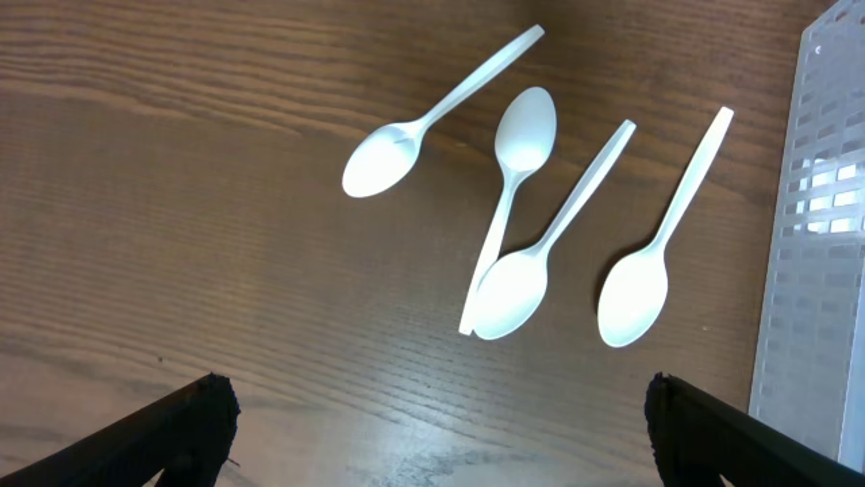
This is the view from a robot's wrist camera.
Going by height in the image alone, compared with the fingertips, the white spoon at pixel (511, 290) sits higher.
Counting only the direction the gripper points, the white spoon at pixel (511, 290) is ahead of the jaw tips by 17 centimetres.
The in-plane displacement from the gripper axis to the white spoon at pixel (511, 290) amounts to 5 centimetres right and 8 centimetres down.
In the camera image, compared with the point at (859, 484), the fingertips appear higher.
